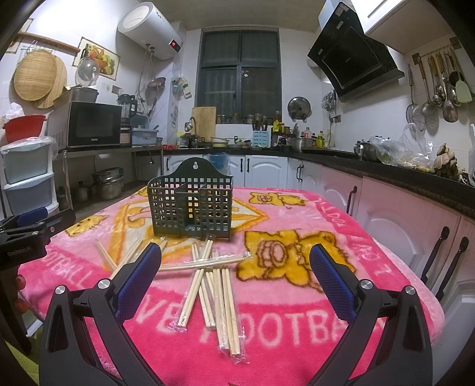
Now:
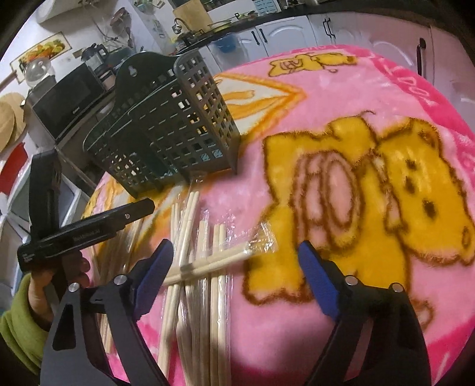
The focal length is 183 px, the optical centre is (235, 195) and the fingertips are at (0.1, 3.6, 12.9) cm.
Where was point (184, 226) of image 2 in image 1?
[205, 252]
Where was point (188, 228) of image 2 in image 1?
[208, 253]
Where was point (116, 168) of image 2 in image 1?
[161, 210]
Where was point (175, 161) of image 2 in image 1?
[202, 223]
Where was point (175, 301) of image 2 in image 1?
[200, 276]
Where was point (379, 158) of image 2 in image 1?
[298, 245]
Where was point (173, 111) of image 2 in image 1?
[218, 200]
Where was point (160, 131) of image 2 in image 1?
[205, 205]
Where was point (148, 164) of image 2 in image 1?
[184, 218]
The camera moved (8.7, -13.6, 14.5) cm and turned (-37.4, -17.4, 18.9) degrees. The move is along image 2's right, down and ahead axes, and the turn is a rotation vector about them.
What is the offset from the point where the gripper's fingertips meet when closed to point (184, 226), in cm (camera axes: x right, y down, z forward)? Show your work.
Same point in image 1: (205, 252)
Lens distortion: small
Corrected for the turn = (205, 252) rotated by (37.4, 17.4, -18.9) degrees = (262, 126)
Shift in y = 126 - 226 = -100 px
Pixels from centre = 126 - 195 = -69 px
Depth = (focal length * move down - pixels from centre * move ahead) / shift = (183 * (-13.6) - (-69) * 14.5) / (-100) = (-2488.8 - (-1000.5)) / (-100) = -1488.3 / (-100) = 14.9 cm
Right of the camera ~ -4.4 cm
Down from the camera ~ 2.7 cm
From the fingertips = (right, down, depth) - fingertips = (-4.4, 2.7, 14.9) - (0.1, 3.6, 12.9) = (-4.5, -0.9, 2.0) cm
Between the fingers? no
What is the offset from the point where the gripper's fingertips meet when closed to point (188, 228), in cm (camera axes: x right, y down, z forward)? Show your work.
Same point in image 1: (208, 253)
Lens distortion: small
Corrected for the turn = (208, 253) rotated by (37.4, 17.4, -18.9) degrees = (265, 126)
Shift in y = 126 - 228 = -102 px
Pixels from centre = 126 - 195 = -69 px
Depth = (focal length * move down - pixels from centre * move ahead) / shift = (183 * (-13.6) - (-69) * 14.5) / (-102) = (-2488.8 - (-1000.5)) / (-102) = -1488.3 / (-102) = 14.6 cm
Right of the camera ~ -3.9 cm
Down from the camera ~ 2.8 cm
From the fingertips = (right, down, depth) - fingertips = (-3.9, 2.8, 14.6) - (0.1, 3.6, 12.9) = (-4.0, -0.8, 1.7) cm
Between the fingers? no
